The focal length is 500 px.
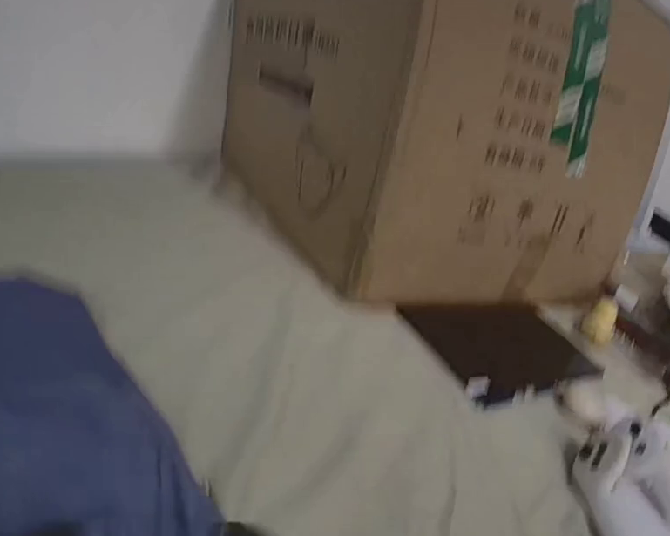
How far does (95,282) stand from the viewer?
482 millimetres

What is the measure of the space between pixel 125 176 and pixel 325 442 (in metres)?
0.63

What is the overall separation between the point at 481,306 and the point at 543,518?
13.55 inches

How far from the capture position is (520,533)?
1.150 ft

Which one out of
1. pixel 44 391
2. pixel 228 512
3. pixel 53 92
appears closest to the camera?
pixel 228 512

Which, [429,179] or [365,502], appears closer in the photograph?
[365,502]

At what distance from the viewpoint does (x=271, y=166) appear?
0.79 meters

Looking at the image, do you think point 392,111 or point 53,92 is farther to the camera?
point 53,92

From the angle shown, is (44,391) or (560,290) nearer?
(44,391)

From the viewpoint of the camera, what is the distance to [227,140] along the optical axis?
1001 mm

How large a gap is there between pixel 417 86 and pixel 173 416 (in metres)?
0.38

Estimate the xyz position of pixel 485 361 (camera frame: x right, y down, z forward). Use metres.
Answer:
(0.175, 0.098, 0.555)

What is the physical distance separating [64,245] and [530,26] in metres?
0.60

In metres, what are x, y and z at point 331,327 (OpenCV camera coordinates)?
(-0.003, 0.062, 0.531)

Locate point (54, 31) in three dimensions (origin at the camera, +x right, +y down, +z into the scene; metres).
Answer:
(-0.483, -0.469, 0.768)

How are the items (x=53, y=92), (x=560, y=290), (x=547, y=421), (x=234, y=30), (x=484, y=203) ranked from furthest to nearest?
1. (x=234, y=30)
2. (x=53, y=92)
3. (x=560, y=290)
4. (x=484, y=203)
5. (x=547, y=421)

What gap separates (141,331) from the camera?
43.1cm

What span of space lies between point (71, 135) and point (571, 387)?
944 millimetres

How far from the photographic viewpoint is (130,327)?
432 millimetres

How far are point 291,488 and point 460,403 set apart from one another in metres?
0.21

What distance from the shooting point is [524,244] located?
2.184ft

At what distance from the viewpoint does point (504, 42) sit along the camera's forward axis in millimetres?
501

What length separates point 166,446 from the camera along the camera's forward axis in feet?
1.05
